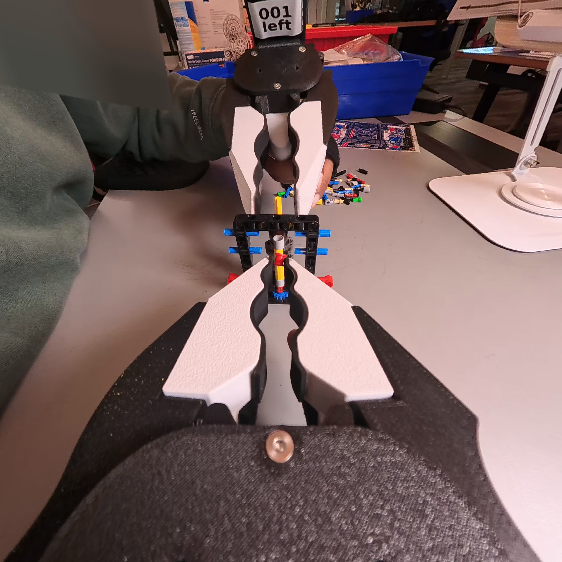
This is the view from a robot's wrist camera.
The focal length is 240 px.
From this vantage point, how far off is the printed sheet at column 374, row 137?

0.492 m

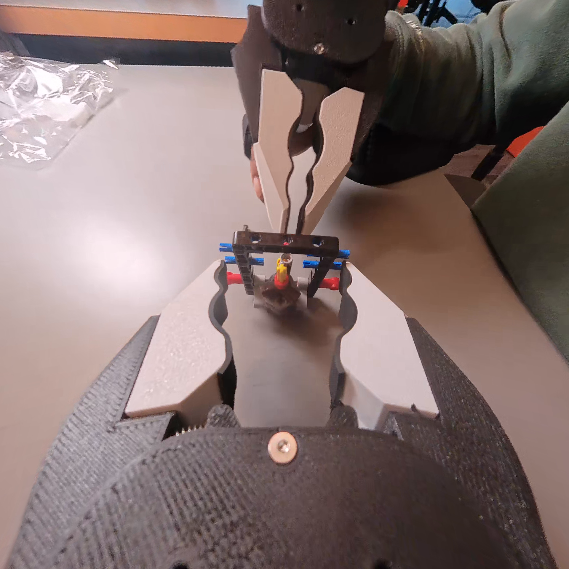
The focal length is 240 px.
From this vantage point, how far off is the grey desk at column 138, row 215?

0.248 m

